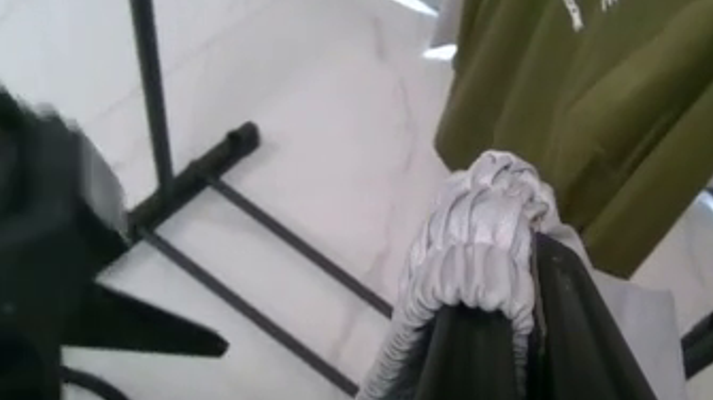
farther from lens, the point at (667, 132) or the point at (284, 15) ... the point at (284, 15)
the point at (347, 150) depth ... 1.30 meters
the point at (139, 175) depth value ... 1.19 meters
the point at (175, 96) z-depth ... 1.30 meters
